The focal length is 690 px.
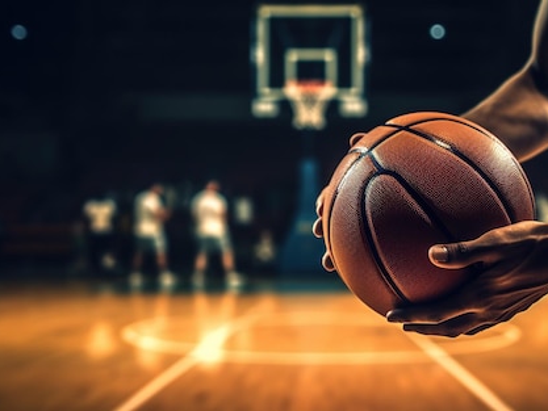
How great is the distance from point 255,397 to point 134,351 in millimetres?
1387

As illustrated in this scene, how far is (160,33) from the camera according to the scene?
1613 centimetres

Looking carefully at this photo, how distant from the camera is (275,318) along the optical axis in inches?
220

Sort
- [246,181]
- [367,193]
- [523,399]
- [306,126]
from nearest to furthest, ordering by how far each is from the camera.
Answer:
1. [367,193]
2. [523,399]
3. [306,126]
4. [246,181]

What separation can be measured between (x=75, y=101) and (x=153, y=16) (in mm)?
2609

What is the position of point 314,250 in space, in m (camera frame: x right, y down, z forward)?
(0.55, 0.60, 9.24)

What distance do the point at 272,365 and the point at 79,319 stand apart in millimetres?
2439

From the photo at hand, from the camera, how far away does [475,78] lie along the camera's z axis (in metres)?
15.7

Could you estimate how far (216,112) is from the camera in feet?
52.2

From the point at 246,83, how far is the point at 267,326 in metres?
11.2

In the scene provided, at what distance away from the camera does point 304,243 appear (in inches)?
369

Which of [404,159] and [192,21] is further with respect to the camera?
[192,21]

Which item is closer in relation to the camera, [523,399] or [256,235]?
[523,399]

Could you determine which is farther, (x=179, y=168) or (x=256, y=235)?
(x=179, y=168)

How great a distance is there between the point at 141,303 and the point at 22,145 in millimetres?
10473

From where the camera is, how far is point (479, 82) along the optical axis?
51.2 ft

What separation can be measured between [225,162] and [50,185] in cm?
368

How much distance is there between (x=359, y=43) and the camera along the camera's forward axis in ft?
34.8

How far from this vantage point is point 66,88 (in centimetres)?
1567

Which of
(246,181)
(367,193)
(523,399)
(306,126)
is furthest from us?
(246,181)

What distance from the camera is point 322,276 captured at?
9500 mm

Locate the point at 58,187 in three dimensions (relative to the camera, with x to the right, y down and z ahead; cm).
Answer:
(-445, -38, 1468)

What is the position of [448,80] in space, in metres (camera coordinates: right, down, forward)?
(4.04, -2.89, 15.74)
